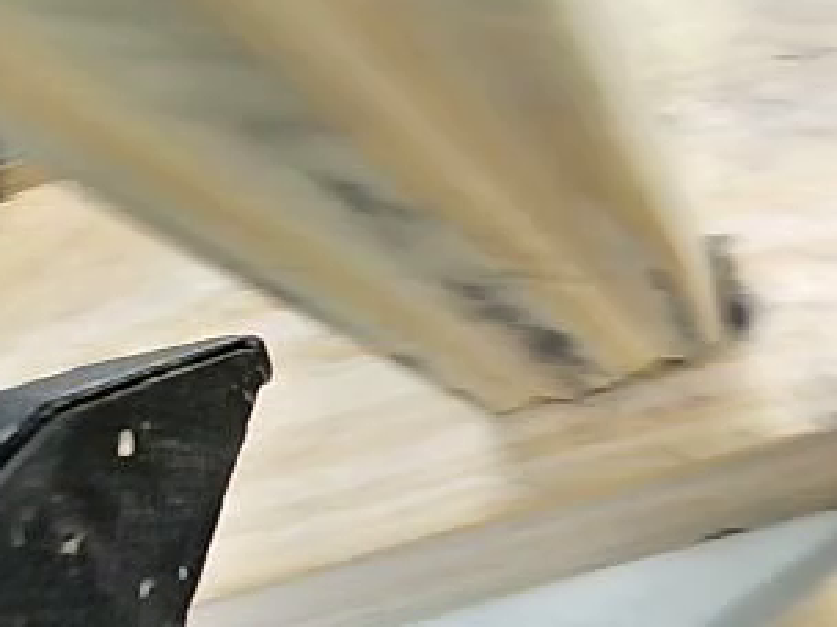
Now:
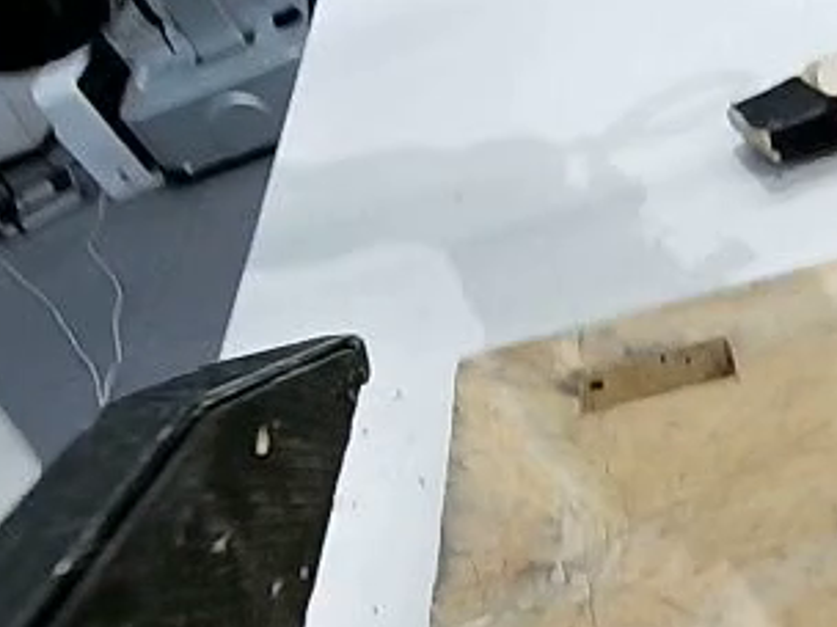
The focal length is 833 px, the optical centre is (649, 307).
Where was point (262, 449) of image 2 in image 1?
on the gripper
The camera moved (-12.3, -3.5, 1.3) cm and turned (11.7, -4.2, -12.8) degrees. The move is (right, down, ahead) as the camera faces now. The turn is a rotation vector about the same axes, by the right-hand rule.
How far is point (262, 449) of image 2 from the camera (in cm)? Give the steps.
Match in image 1: it moves with the camera, so can't triangulate
Estimated depth ~ 7.7 cm
